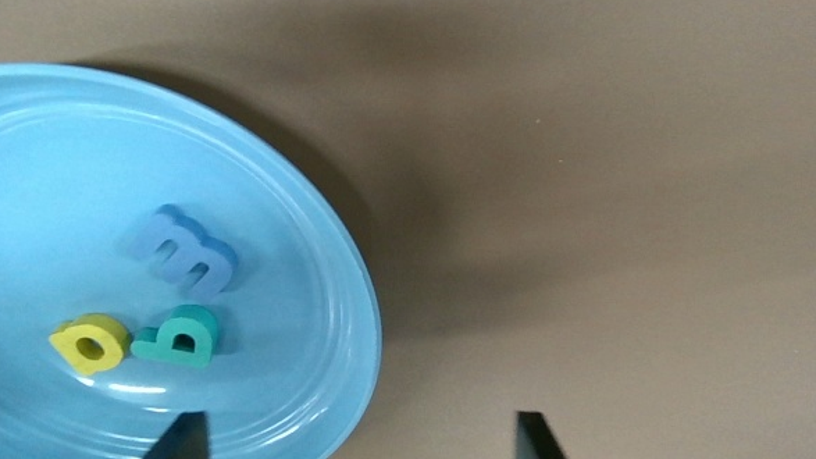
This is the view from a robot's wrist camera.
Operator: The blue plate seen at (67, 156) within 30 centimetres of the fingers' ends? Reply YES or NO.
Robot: YES
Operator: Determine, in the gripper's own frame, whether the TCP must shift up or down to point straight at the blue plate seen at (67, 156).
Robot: up
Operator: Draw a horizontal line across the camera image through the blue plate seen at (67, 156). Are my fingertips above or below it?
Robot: below
